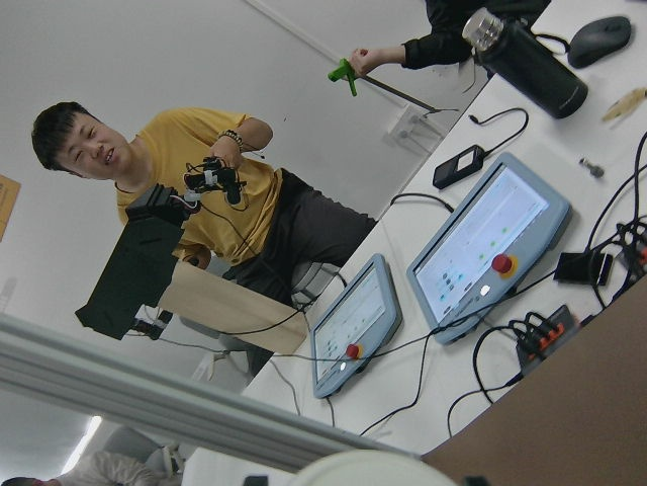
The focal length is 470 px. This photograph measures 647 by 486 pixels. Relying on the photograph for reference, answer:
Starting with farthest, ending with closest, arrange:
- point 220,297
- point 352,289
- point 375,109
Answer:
1. point 375,109
2. point 220,297
3. point 352,289

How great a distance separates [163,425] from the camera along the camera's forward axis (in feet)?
1.509

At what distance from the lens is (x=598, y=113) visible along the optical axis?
72.2 cm

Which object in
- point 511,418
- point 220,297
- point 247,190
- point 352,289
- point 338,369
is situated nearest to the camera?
point 511,418

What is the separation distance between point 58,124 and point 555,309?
1.409 metres

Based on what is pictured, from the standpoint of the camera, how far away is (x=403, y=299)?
3.159ft

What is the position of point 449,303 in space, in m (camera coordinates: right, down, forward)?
(0.211, 0.105, 0.793)

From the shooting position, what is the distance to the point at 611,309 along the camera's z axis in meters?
0.463

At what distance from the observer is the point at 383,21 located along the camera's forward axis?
207.9cm

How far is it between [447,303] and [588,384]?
352mm

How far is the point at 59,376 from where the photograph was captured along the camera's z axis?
416 mm

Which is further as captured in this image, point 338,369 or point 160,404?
point 338,369

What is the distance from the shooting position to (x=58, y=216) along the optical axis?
243.9 cm

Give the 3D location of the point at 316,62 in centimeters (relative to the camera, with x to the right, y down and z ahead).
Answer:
(-3.6, -81.7, 213.3)

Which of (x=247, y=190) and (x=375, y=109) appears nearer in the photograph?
(x=247, y=190)

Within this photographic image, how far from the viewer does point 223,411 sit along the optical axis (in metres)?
0.466

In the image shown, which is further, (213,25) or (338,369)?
(213,25)

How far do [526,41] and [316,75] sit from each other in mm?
1564

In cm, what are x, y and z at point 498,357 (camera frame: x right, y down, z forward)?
(25.7, 17.2, 68.9)

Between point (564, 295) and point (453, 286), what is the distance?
0.198 m

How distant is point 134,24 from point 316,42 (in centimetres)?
78.1

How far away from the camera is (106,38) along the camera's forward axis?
79.01 inches

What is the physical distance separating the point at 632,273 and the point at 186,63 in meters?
2.008
